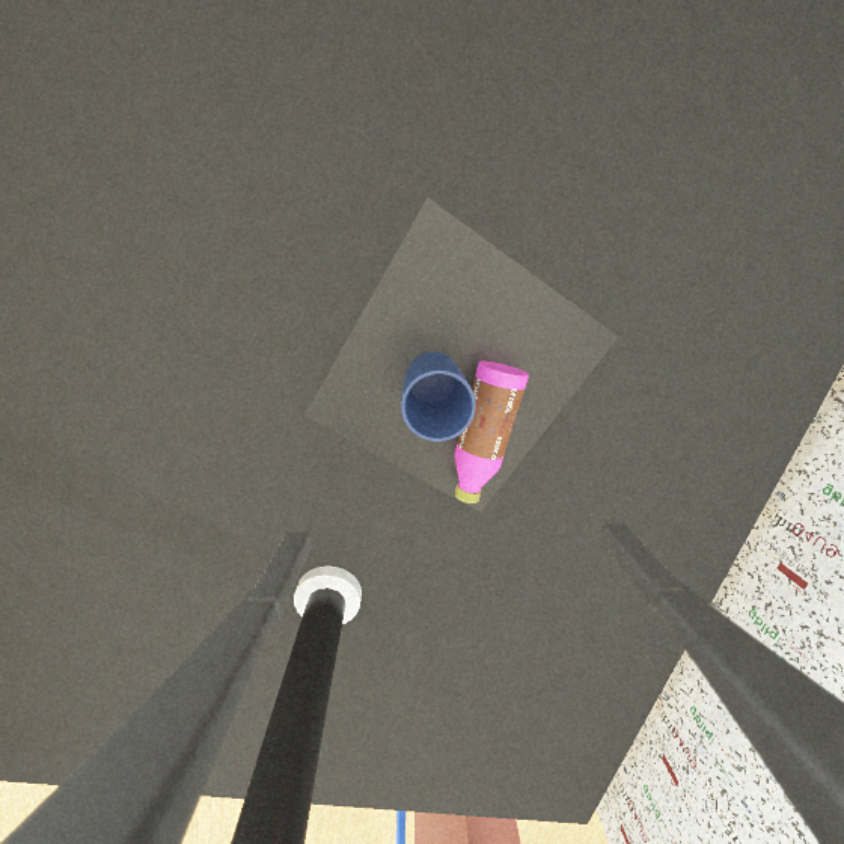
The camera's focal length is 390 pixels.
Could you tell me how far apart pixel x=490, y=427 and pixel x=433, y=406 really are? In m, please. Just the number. 0.072
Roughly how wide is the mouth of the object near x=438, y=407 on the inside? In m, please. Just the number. 0.060
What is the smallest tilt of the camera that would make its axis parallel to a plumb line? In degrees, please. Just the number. 20
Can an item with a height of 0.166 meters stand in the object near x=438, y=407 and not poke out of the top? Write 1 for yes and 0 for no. 0
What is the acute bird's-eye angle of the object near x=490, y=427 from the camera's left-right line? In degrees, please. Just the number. 78
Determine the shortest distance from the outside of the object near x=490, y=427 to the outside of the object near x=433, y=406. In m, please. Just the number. 0.010
